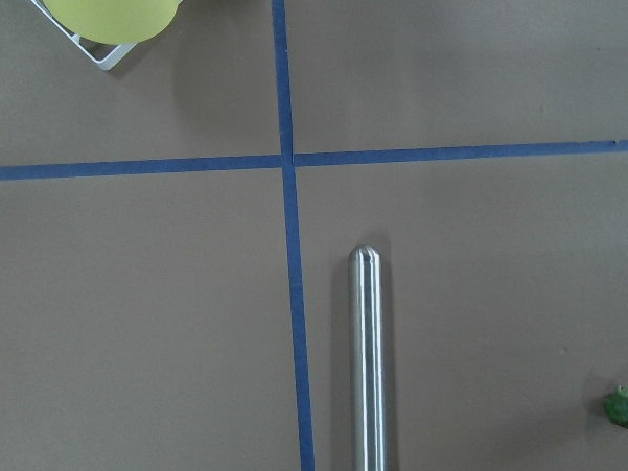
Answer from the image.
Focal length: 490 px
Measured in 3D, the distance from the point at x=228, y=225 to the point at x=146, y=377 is 12.2 cm.
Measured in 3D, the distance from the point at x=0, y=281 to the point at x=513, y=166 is 38.6 cm.
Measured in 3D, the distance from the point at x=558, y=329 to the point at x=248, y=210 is 25.6 cm.
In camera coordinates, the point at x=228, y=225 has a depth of 35.6 cm.
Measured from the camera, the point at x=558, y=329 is 37.6 cm away.
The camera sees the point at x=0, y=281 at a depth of 34.0 cm.
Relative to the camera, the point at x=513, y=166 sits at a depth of 37.9 cm.
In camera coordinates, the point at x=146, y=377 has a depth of 34.5 cm.
